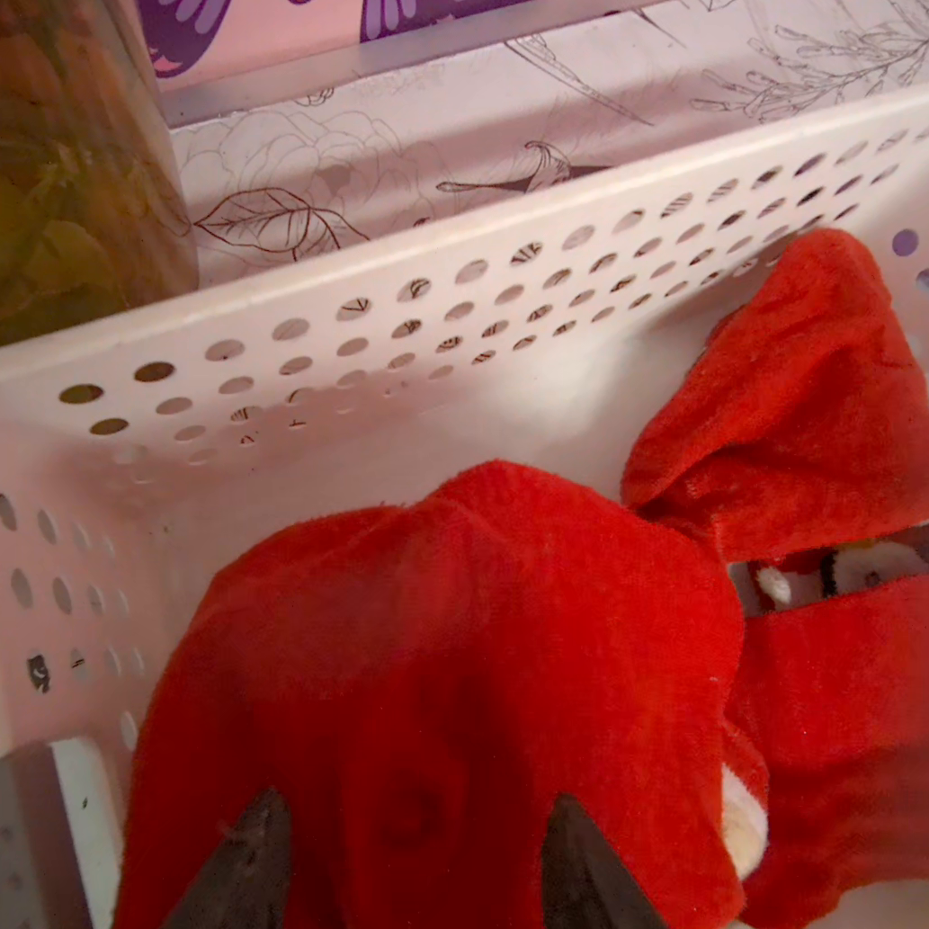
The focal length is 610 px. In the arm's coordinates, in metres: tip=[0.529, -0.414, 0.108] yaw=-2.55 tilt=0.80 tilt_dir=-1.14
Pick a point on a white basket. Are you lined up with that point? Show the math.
White basket: at (240, 327)
Spot straight below the gripper: (376, 771)
Gap right in the image ≈ -0.035 m
Gap up in the image ≈ 0.086 m
Image right, in the arm's axes = (cos(yaw), sin(yaw)) = (cos(-2.55), sin(-2.55)) = (-0.830, -0.558)
Image up, in the arm's axes = (-sin(yaw), cos(yaw)) = (0.558, -0.830)
Move = gap right · image right + gap up · image up = -0.035 · (-0.830, -0.558) + 0.086 · (0.558, -0.830) = (0.077, -0.052) m
Target = tip + move = (0.529, -0.414) + (0.077, -0.052) = (0.606, -0.466) m
Distance to move = √(0.077² + (-0.052)²) = 0.093 m
Lined up (within 0.02 m)? 0.093 ≥ 0.02, so no
